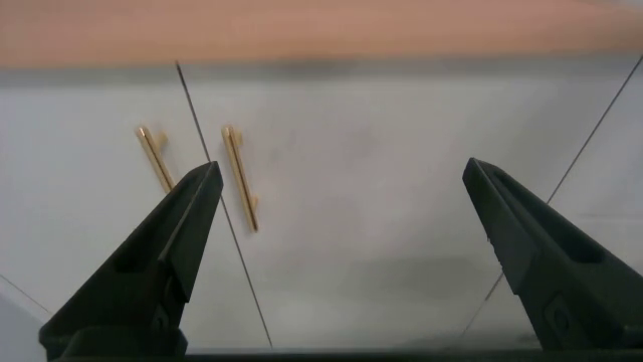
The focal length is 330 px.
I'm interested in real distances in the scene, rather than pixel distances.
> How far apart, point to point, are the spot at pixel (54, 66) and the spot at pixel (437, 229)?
The spot at pixel (54, 66) and the spot at pixel (437, 229) sit about 44.4 cm from each other.
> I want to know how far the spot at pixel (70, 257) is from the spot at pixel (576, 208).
Between the spot at pixel (70, 257) and the spot at pixel (576, 208), the distance is 70.1 cm.
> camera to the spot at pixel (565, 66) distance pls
From the viewpoint of this photo, the spot at pixel (565, 66) is 27.6 cm away.
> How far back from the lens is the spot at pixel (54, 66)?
In this image, the depth of the spot at pixel (54, 66) is roughly 26.2 cm.
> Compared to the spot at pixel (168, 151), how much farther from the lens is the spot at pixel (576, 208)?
Behind the spot at pixel (168, 151), at a greater camera distance, sits the spot at pixel (576, 208), by 8.3 cm.
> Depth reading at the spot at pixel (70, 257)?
The distance between the camera and the spot at pixel (70, 257) comes out to 46.6 cm.
